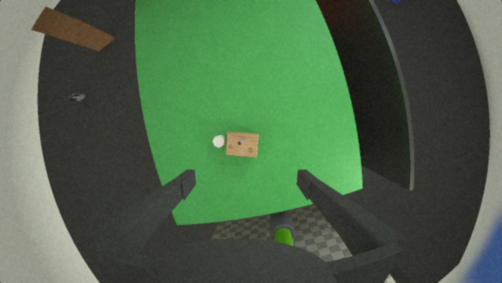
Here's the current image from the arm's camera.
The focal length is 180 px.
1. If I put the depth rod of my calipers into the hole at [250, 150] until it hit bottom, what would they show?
0.3 inches
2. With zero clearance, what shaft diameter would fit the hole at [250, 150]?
0.7 inches
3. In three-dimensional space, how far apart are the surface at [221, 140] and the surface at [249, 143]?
3.5 inches
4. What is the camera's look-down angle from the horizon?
82°
